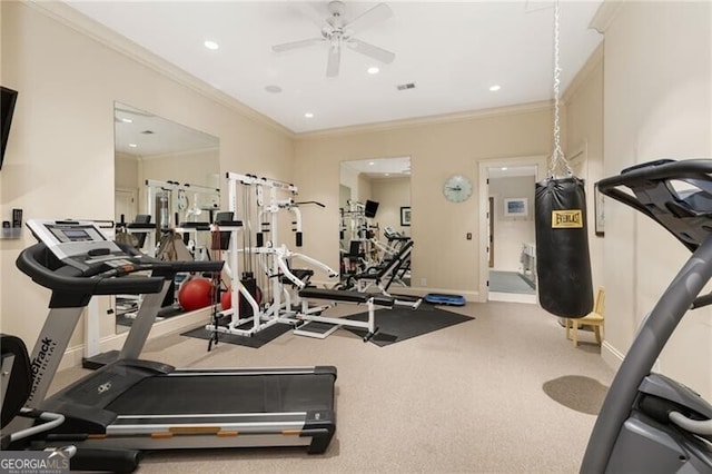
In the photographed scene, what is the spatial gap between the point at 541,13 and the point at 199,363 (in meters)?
4.43

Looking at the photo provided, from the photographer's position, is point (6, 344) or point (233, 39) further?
point (233, 39)

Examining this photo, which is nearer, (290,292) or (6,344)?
(6,344)

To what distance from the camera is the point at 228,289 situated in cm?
445

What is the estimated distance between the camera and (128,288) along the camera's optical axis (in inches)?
62.2

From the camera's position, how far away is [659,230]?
210cm

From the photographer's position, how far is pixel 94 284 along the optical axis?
5.19 feet

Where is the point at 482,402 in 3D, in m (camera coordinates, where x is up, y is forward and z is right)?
(-1.17, 2.26, 0.89)

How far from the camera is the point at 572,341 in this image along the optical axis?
11.3 feet

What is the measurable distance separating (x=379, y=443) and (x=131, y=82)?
407cm

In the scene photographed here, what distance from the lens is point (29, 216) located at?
255 cm

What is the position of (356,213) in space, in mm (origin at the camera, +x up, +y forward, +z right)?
(540, 7207, 13)

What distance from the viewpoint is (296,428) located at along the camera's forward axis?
173 centimetres

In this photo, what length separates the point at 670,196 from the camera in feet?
3.44

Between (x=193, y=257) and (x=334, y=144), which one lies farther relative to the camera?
(x=334, y=144)

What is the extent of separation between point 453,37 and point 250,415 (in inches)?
145

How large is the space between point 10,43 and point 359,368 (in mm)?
3814

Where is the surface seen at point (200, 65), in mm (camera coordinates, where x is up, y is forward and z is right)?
(2009, 3732, -1814)

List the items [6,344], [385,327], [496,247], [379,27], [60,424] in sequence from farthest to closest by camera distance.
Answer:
[496,247], [385,327], [379,27], [60,424], [6,344]

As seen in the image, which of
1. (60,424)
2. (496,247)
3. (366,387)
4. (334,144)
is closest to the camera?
(60,424)

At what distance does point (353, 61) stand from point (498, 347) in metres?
3.52

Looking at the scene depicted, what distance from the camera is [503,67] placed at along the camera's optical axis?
3.83m

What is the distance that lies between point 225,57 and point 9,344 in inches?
129
